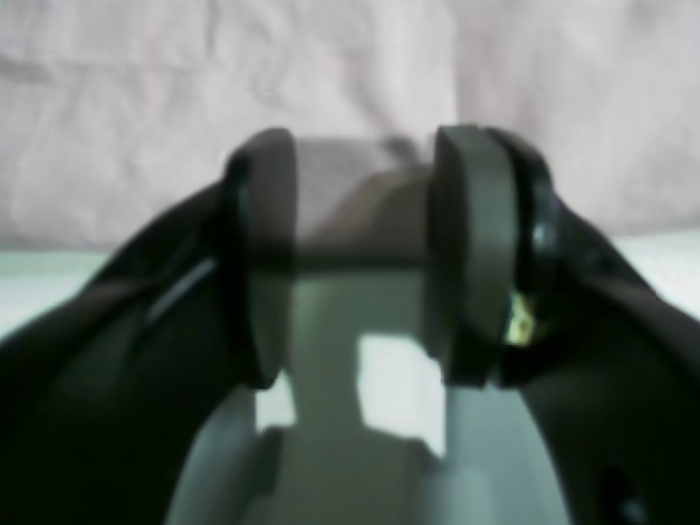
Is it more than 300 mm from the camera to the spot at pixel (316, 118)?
no
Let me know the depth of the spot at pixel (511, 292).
87 mm
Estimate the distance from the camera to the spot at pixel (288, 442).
137 mm
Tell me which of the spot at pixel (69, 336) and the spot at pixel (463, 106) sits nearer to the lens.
the spot at pixel (69, 336)
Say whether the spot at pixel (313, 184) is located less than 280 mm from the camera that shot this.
yes
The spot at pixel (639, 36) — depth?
134 mm
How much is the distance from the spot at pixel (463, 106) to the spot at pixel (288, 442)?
85 mm
